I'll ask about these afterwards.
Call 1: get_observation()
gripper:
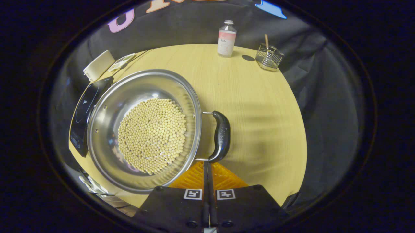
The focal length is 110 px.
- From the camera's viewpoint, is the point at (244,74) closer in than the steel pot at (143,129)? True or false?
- false
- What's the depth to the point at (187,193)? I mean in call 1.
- 2.4 inches
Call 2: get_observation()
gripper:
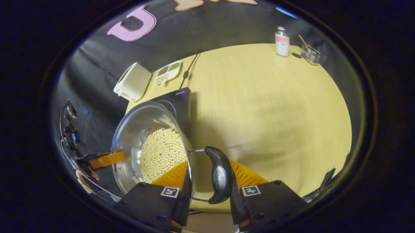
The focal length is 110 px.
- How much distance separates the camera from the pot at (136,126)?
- 8.9 inches
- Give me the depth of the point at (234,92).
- 12.4 inches
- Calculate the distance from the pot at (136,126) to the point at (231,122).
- 10.1 inches
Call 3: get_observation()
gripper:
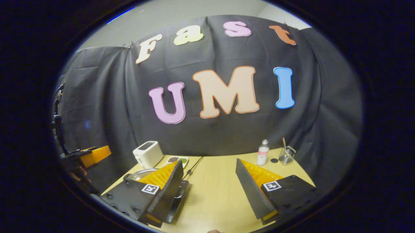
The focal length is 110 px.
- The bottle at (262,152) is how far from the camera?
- 19.8 inches
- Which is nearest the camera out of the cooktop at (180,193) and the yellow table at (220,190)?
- the cooktop
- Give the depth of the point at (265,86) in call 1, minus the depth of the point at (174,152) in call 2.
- 3.0 inches
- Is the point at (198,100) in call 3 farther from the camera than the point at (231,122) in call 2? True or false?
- true
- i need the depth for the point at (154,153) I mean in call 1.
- 7.1 inches
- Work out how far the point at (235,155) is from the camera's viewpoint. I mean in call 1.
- 7.4 inches
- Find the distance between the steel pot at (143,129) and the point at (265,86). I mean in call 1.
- 14.1 inches
